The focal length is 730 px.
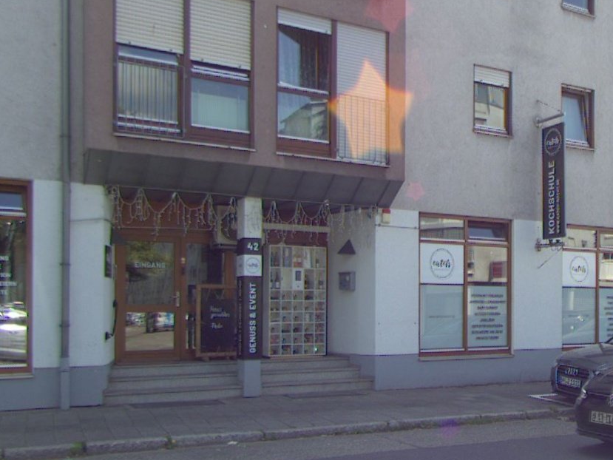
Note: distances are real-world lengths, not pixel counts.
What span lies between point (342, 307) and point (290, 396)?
9.16 ft

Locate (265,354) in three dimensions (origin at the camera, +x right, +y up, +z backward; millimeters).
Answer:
(-691, -2081, -12753)

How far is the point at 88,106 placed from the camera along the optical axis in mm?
10807

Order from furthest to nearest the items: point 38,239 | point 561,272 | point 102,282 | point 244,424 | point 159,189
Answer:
1. point 561,272
2. point 159,189
3. point 102,282
4. point 38,239
5. point 244,424

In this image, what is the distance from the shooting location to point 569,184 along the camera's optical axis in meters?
14.9

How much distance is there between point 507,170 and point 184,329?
7397 mm

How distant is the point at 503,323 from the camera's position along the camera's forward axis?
14094 millimetres

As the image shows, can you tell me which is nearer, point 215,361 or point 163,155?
point 163,155

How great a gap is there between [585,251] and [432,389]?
552 centimetres

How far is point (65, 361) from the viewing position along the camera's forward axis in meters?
10.9

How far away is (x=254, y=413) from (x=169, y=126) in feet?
13.9

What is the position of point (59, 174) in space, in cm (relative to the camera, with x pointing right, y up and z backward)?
(-337, 72, -1104)

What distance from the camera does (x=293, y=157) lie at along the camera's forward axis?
39.0 ft

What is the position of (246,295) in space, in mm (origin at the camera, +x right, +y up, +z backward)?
(-927, -1023, -12019)

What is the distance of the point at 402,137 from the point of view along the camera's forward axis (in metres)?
13.4

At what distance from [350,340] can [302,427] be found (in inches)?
161

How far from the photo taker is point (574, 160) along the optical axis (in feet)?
49.2

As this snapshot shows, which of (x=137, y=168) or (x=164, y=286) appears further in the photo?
(x=164, y=286)

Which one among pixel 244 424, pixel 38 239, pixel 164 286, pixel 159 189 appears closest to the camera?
pixel 244 424

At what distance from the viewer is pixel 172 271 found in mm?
12960

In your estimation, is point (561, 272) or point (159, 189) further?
point (561, 272)

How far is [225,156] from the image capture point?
11.5 metres

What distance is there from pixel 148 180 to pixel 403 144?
14.9ft
